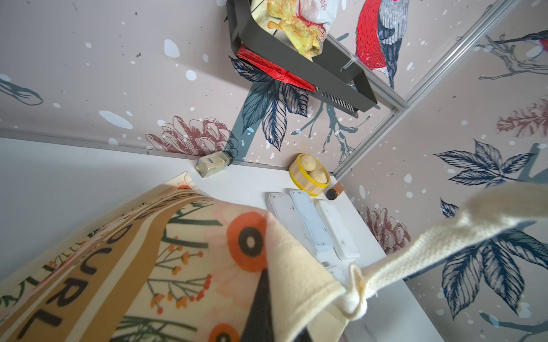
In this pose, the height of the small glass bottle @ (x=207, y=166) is 44 mm.
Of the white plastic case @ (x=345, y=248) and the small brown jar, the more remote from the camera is the small brown jar.
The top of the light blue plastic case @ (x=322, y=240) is 30 mm above the tabletop.
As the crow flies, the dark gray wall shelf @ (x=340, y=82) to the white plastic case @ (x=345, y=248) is 467 mm.
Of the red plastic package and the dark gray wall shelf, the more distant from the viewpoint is the dark gray wall shelf.
